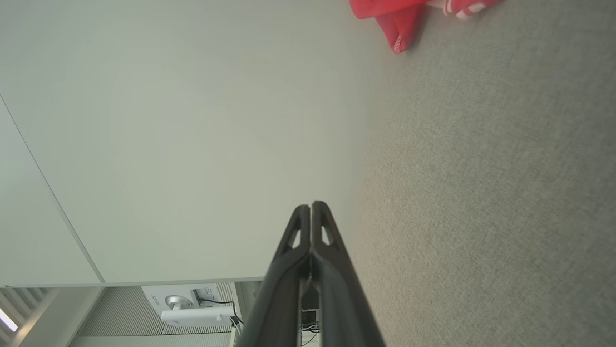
The distance between the lens and point (381, 263) is 0.374m.
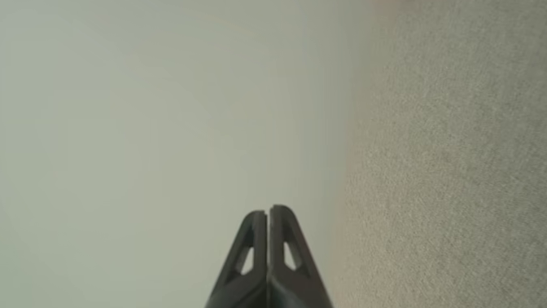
The distance between the lens and point (142, 24) is 0.724m.
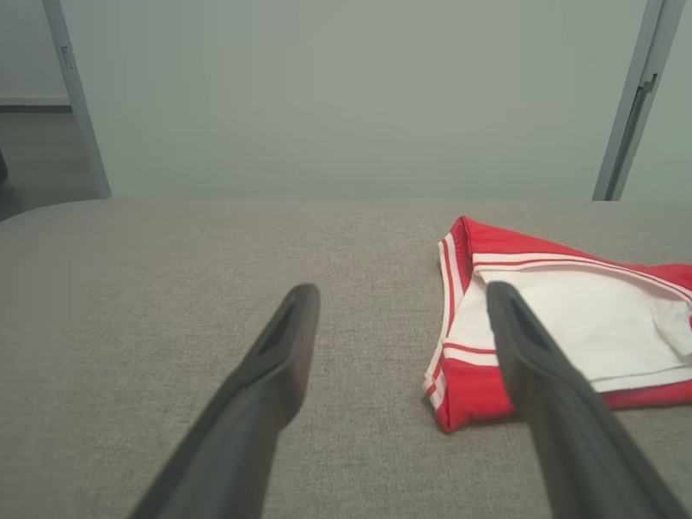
The distance between the lens and point (87, 225) is 0.453m.
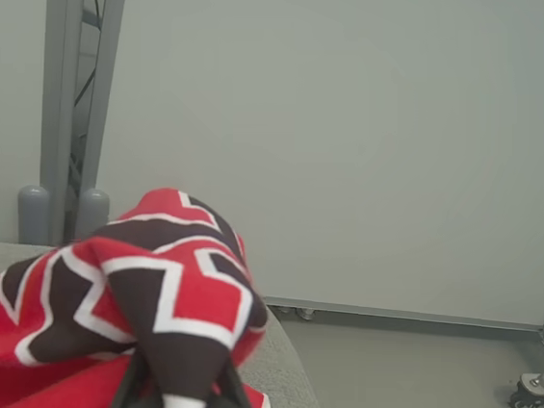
The distance between the lens and point (368, 300) is 0.821m.
